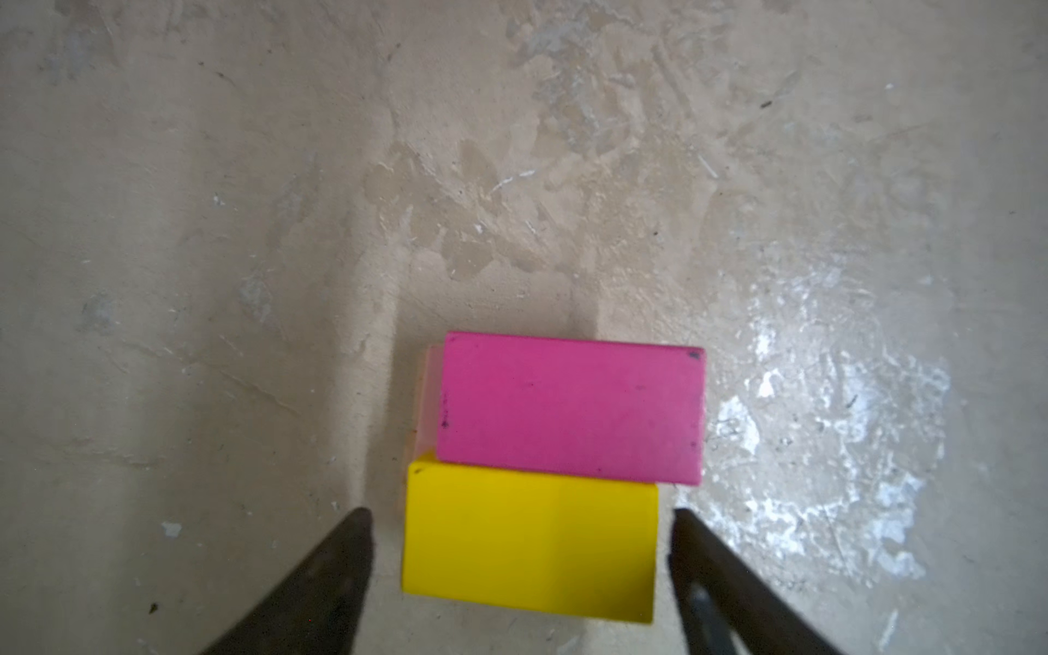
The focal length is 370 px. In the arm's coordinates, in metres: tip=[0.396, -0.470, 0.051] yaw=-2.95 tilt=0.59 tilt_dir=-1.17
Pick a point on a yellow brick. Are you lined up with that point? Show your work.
Yellow brick: at (530, 545)
Going straight down, the gripper lands at: (518, 535)
Offset right in the picture: about 0.004 m
Offset up in the picture: about 0.002 m
Picture right, in the arm's axes = (cos(yaw), sin(yaw)) = (cos(-2.95), sin(-2.95)) = (-0.982, -0.190)
Picture up, in the arm's axes = (-sin(yaw), cos(yaw)) = (0.190, -0.982)
Move = offset right * picture right + offset up * picture up = 0.004 * (-0.982, -0.190) + 0.002 * (0.190, -0.982) = (-0.004, -0.003) m
New position = tip + move = (0.396, -0.470) + (-0.004, -0.003) = (0.392, -0.473) m
Distance to move = sqrt((-0.004)^2 + (-0.003)^2) = 0.005 m
Lined up (within 0.02 m)? 0.005 < 0.02, so yes
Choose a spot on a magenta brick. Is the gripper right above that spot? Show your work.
Magenta brick: at (569, 408)
Going straight down, the gripper lands at: (518, 535)
Offset right in the picture: about 0.013 m
Offset up in the picture: about 0.031 m
Picture right, in the arm's axes = (cos(yaw), sin(yaw)) = (cos(-2.95), sin(-2.95)) = (-0.982, -0.190)
Picture up, in the arm's axes = (-sin(yaw), cos(yaw)) = (0.190, -0.982)
Move = offset right * picture right + offset up * picture up = 0.013 * (-0.982, -0.190) + 0.031 * (0.190, -0.982) = (-0.007, -0.033) m
New position = tip + move = (0.396, -0.470) + (-0.007, -0.033) = (0.389, -0.503) m
Distance to move = sqrt((-0.007)^2 + (-0.033)^2) = 0.034 m
Lined up (within 0.02 m)? 0.034 >= 0.02, so no
